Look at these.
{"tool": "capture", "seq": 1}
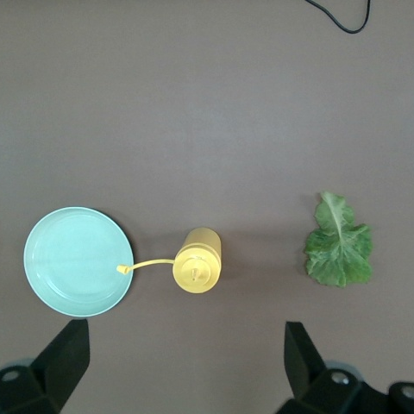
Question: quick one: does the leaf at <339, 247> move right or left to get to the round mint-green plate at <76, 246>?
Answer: left

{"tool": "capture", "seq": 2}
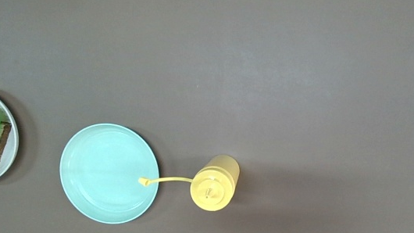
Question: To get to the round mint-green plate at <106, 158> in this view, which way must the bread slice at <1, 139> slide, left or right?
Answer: right

